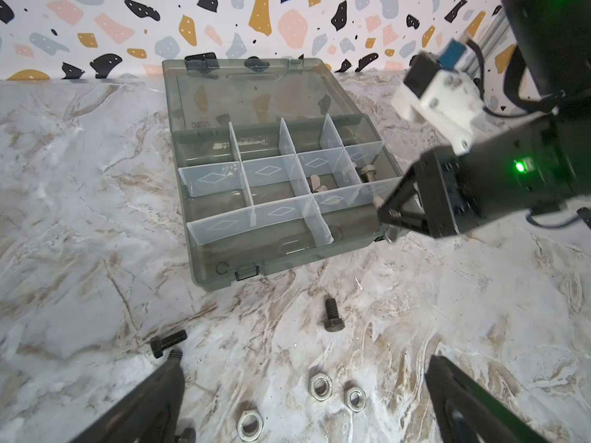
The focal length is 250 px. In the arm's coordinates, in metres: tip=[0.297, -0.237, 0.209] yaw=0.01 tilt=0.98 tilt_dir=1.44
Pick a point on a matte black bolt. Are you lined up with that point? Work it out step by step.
Matte black bolt: pixel (334, 323)
Spot straight below the gripper: (269, 373)
Offset right in the image: about 0.068 m
Offset up in the image: about 0.045 m
Image right, in the arm's axes = (cos(yaw), sin(yaw)) = (cos(0.01), sin(0.01)) = (1.000, 0.010)
Image up, in the arm's axes = (-sin(yaw), cos(yaw)) = (-0.010, 1.000)
Move = offset right * image right + offset up * image up = 0.068 * (1.000, 0.010) + 0.045 * (-0.010, 1.000) = (0.068, 0.046) m
Goal = tip + move = (0.297, -0.237) + (0.068, 0.046) = (0.365, -0.191) m
Length of the move = sqrt(0.068^2 + 0.046^2) = 0.082 m
Lined up (within 0.02 m)? 0.082 >= 0.02, so no
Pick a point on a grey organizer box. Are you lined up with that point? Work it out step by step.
Grey organizer box: pixel (268, 123)
Spot straight below the gripper: (269, 373)
Offset right in the image: about -0.026 m
Offset up in the image: about 0.295 m
Image right, in the arm's axes = (cos(yaw), sin(yaw)) = (cos(0.01), sin(0.01)) = (1.000, 0.010)
Image up, in the arm's axes = (-sin(yaw), cos(yaw)) = (-0.010, 1.000)
Move = offset right * image right + offset up * image up = -0.026 * (1.000, 0.010) + 0.295 * (-0.010, 1.000) = (-0.029, 0.295) m
Goal = tip + move = (0.297, -0.237) + (-0.029, 0.295) = (0.268, 0.058) m
Length of the move = sqrt((-0.029)^2 + 0.295^2) = 0.296 m
Lined up (within 0.02 m)? 0.296 >= 0.02, so no
